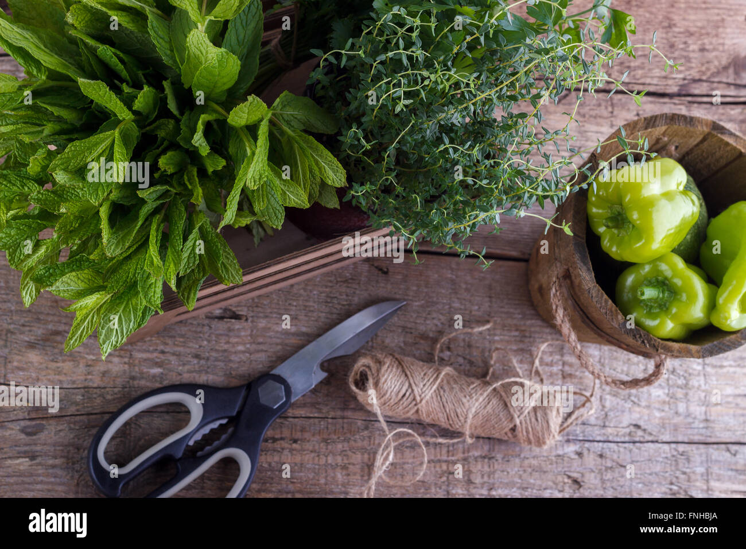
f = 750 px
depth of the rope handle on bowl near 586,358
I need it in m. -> 0.417 metres from the camera.
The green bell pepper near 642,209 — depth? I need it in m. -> Approximately 0.397 metres.
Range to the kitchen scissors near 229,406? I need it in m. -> Roughly 0.438 metres.
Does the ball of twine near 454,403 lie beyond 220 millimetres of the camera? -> yes
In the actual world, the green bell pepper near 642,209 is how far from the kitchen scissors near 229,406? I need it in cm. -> I get 25.5 centimetres.
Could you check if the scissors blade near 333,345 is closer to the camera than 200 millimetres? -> no
